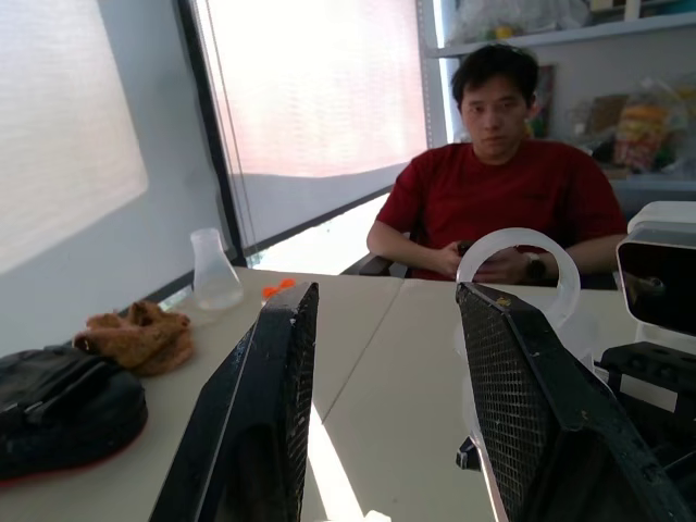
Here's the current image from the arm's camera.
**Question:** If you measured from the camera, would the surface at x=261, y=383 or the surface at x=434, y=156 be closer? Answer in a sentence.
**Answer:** The nearer to the camera, of the surface at x=261, y=383 and the surface at x=434, y=156, is the surface at x=261, y=383.

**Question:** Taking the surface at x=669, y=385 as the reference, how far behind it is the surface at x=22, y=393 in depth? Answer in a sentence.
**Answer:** Compared with the surface at x=669, y=385, the surface at x=22, y=393 is farther from the lens by 29.9 cm.

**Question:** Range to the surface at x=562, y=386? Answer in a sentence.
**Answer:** The z-distance from the camera to the surface at x=562, y=386 is 6.3 cm.

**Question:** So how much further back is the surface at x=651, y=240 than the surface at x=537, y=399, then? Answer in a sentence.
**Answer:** The depth gap between the surface at x=537, y=399 and the farther surface at x=651, y=240 is 9.6 cm.

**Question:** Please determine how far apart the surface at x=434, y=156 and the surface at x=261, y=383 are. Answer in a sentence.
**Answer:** The surface at x=434, y=156 and the surface at x=261, y=383 are 120.9 cm apart.

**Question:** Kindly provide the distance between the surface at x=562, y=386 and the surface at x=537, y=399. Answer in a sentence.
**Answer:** The estimated distance from the surface at x=537, y=399 to the surface at x=562, y=386 is 0.4 cm.

